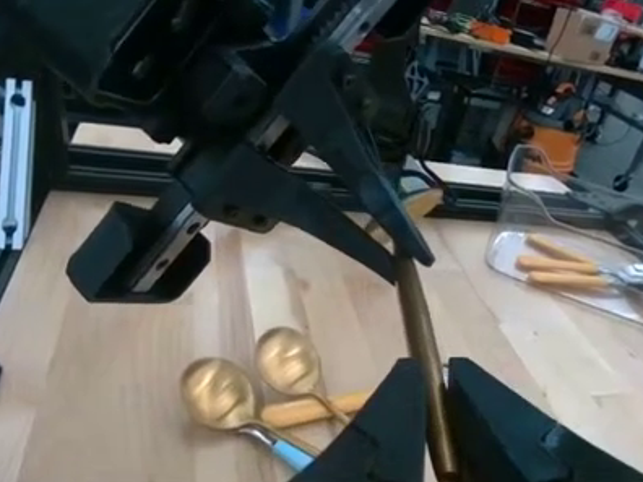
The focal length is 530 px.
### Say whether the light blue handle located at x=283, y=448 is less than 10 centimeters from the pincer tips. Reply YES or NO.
NO

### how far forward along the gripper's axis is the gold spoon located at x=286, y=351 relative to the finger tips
23.5 centimeters ahead.

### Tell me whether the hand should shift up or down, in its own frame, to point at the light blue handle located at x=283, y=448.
It's down.

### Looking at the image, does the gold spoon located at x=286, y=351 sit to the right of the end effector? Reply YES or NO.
NO

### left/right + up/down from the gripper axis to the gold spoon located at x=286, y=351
The gripper should go 8.0 centimeters to the left and 11.6 centimeters down.

